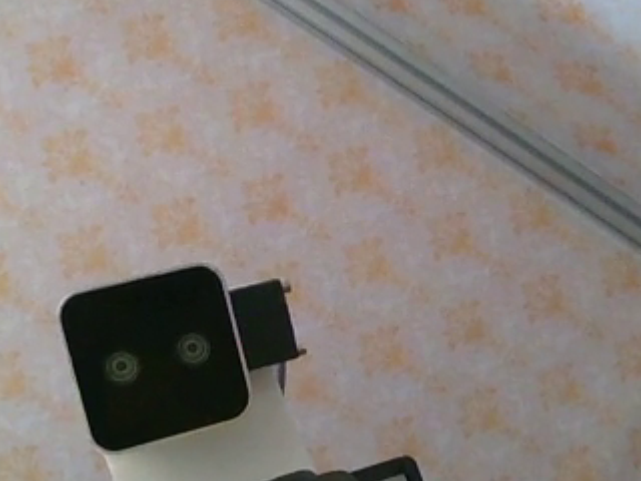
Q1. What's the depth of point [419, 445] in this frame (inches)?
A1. about 31.3 in

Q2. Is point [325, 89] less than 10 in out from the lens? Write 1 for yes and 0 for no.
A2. 0

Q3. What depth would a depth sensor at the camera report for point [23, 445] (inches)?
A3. about 29.1 in

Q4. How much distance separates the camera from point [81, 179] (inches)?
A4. about 30.6 in

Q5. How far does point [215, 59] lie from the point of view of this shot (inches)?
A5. about 31.9 in

